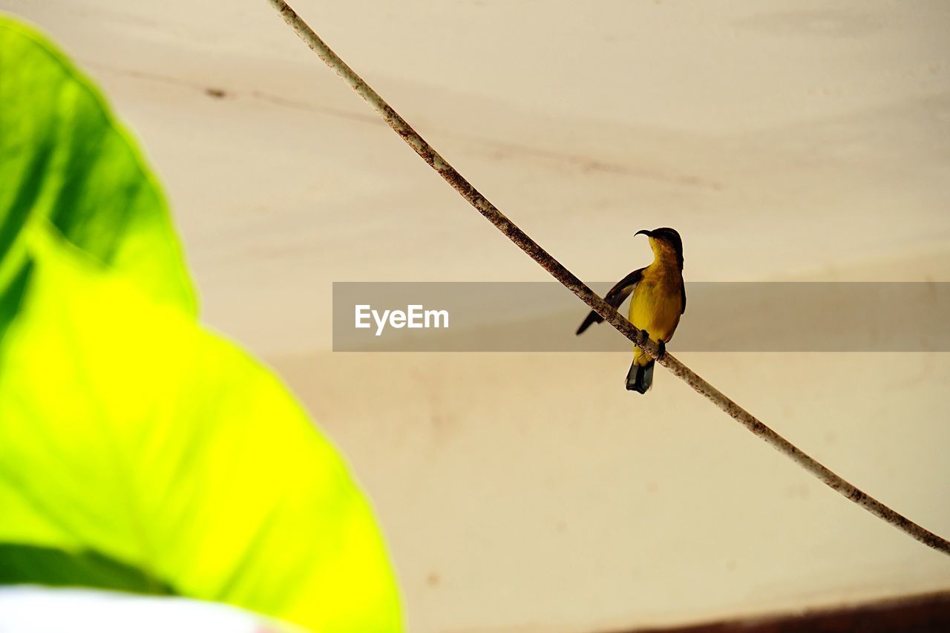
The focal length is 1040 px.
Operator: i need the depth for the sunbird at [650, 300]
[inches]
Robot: That's 22.6 in.
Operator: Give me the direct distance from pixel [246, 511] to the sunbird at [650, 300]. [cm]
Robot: Around 34.0 cm.
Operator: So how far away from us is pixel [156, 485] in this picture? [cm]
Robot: Roughly 27.4 cm.
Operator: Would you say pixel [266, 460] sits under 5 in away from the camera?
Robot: Nope.
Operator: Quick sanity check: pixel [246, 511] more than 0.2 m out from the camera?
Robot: Yep.
